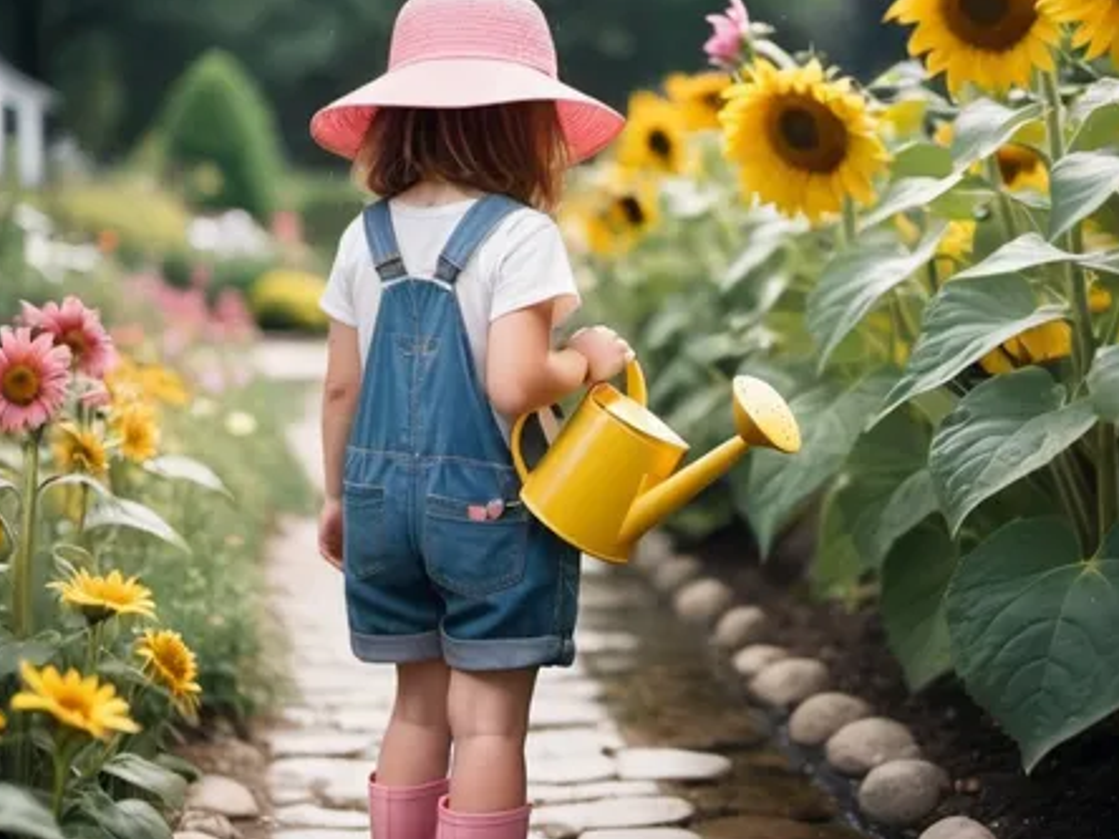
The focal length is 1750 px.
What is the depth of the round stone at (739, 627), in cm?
435.9
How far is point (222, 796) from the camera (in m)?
3.158
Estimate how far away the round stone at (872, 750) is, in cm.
332.0
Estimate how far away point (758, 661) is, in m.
4.074
